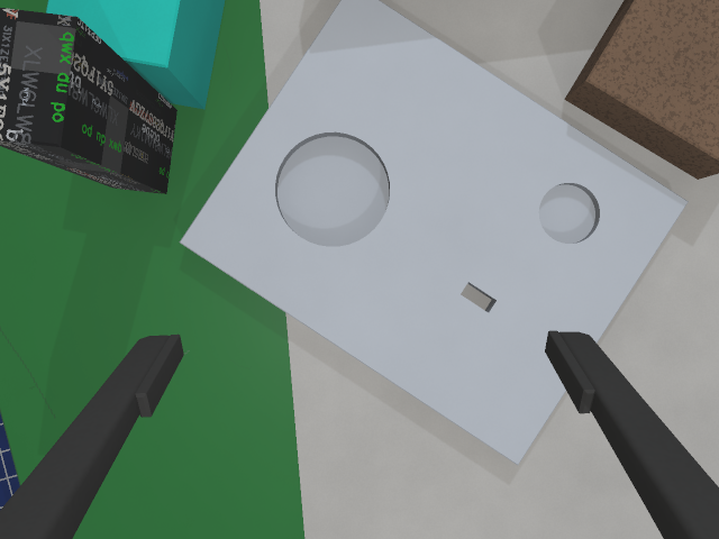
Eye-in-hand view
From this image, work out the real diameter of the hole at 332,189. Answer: 5 centimeters
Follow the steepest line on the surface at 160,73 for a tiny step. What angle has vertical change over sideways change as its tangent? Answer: 90°
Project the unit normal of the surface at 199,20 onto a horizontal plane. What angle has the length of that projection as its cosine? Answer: 0°
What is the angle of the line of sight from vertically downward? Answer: 1°
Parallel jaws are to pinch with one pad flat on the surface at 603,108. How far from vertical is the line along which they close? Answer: 90°
